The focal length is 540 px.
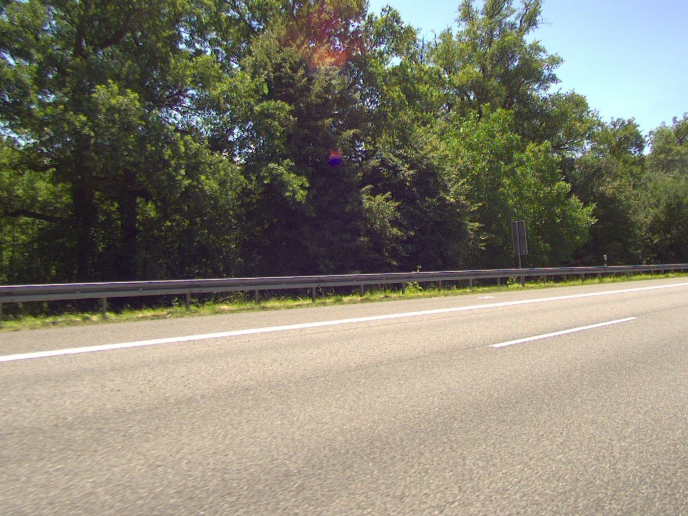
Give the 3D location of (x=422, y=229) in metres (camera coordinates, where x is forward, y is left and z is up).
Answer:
(28.56, -4.15, 1.43)

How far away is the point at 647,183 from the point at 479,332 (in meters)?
54.8

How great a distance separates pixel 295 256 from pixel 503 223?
15732 millimetres

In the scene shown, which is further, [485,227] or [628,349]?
[485,227]

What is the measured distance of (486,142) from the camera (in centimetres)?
3476

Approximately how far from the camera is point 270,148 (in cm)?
2200

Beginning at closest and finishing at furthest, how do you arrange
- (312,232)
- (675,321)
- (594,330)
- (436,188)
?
(594,330) < (675,321) < (312,232) < (436,188)

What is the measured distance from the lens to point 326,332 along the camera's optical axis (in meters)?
9.67

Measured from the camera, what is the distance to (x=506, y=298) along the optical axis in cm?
1699

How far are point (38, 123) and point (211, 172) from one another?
580cm

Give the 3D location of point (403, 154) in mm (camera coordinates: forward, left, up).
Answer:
(30737, -3358, 5666)

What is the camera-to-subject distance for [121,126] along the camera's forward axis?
56.2 feet

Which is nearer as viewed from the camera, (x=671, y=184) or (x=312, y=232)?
(x=312, y=232)

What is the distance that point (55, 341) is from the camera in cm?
879

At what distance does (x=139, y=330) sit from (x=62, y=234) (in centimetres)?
1325

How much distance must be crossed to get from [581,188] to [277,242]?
31.1 metres

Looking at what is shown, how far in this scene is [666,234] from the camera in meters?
48.5

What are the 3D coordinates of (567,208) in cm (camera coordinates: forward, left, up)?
(3551, -1466, 315)

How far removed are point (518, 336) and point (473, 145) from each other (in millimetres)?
25761

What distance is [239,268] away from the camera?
73.8 ft

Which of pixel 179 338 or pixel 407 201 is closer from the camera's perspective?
pixel 179 338

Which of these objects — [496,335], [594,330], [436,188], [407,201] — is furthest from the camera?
[407,201]

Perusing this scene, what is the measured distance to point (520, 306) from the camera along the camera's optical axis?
14.7m
